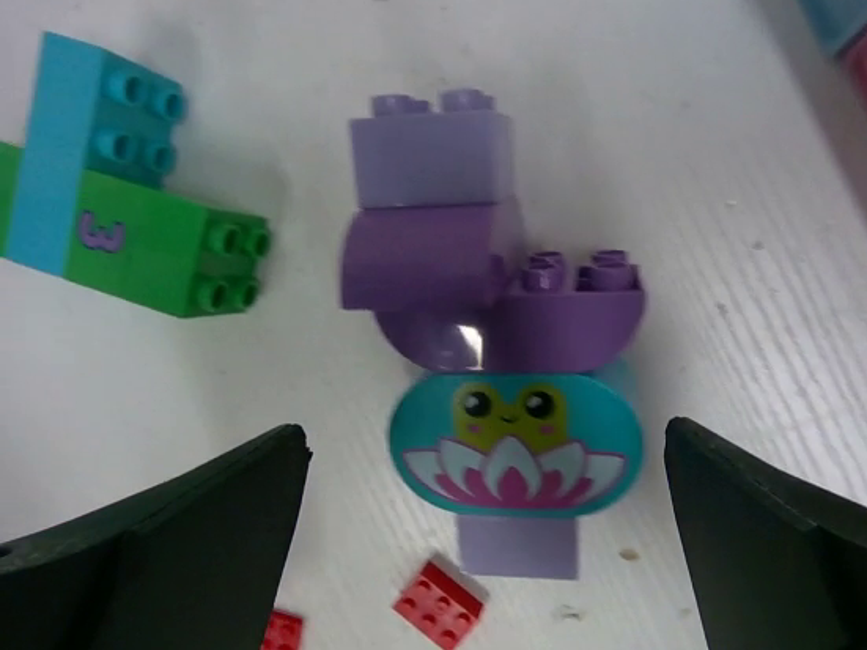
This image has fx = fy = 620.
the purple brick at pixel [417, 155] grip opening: 0.8 in
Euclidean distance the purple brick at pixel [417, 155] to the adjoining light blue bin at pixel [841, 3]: 4.3 in
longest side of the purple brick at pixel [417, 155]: 1.4 in
